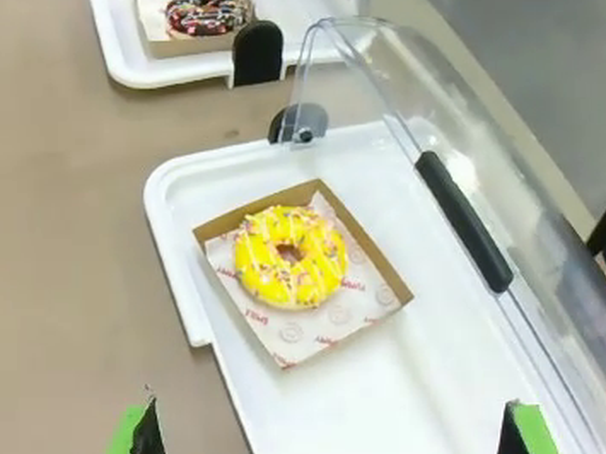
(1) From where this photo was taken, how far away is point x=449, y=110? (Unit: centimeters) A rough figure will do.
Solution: Approximately 42 centimeters.
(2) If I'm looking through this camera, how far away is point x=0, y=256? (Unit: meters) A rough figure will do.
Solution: Approximately 0.49 meters.
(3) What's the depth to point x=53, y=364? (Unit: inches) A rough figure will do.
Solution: Approximately 18 inches.
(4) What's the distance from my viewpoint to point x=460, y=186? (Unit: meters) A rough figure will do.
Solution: Approximately 0.37 meters.
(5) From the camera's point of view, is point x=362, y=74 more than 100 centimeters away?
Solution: No.
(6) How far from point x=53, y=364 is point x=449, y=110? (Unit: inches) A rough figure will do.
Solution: Approximately 14 inches.
